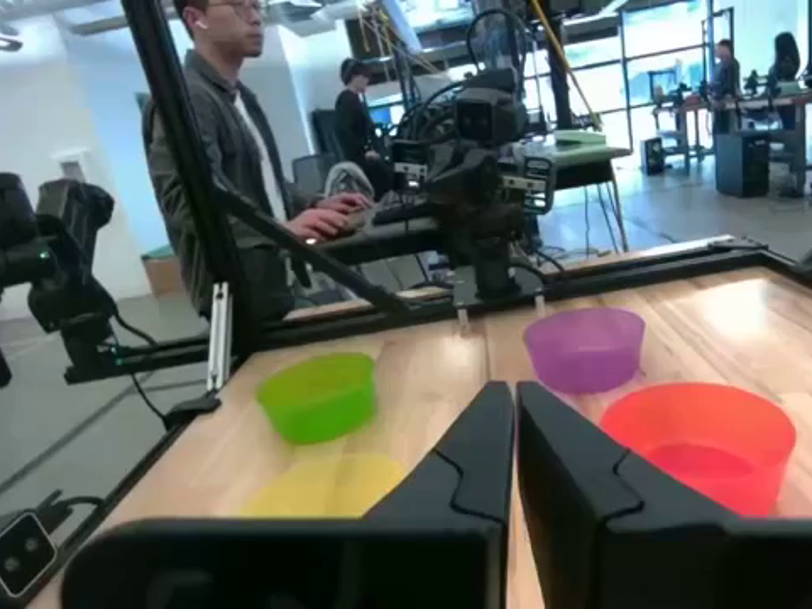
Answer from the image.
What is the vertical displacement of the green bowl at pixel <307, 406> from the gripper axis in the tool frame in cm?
20 centimetres down
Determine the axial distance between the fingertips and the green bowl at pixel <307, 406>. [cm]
34 centimetres
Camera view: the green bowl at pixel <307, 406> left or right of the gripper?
left
